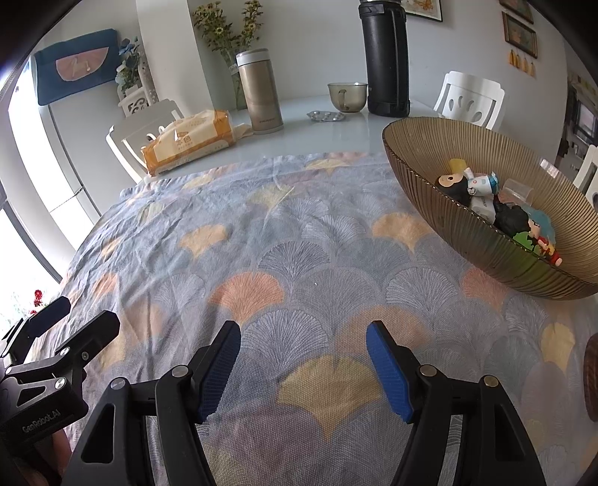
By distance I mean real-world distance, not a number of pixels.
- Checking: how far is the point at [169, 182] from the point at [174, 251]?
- 7.9 inches
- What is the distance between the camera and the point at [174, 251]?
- 8.3 inches
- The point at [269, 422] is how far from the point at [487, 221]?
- 6.0 inches
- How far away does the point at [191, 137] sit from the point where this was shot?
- 14.1 inches
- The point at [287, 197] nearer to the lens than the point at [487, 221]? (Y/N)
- N
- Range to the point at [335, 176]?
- 10.1 inches
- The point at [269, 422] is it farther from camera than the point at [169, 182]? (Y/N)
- N
